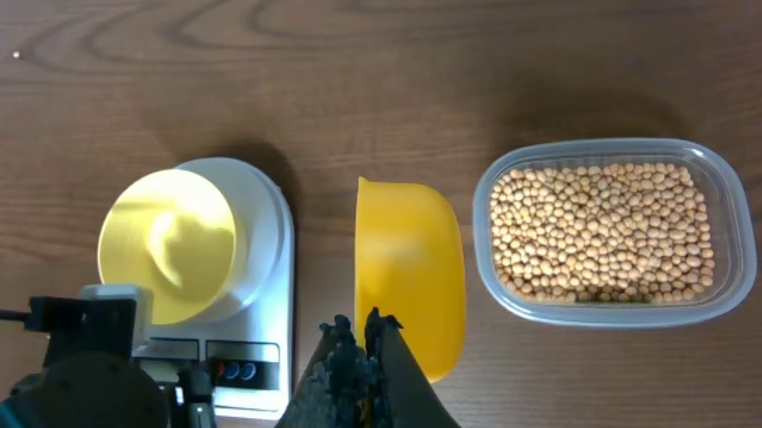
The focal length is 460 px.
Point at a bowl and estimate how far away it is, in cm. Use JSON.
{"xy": [601, 151], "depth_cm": 30.4}
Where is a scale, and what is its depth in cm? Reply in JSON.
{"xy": [241, 339], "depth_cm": 38.1}
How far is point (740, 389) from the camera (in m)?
0.316
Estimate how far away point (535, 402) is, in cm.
34.2
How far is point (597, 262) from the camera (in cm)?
30.3
